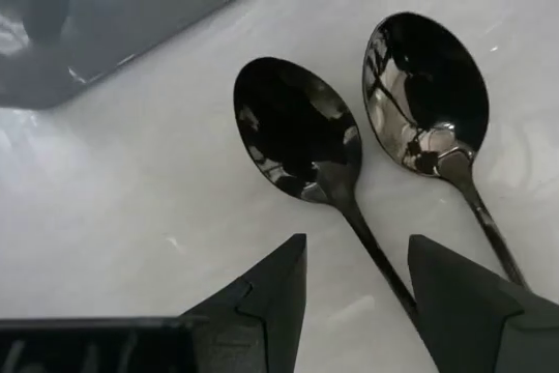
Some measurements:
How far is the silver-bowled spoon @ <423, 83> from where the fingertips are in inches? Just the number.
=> 2
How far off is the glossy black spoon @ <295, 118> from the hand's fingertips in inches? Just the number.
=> 2
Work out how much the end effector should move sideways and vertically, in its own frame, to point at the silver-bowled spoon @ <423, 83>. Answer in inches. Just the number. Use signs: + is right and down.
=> 1, -2
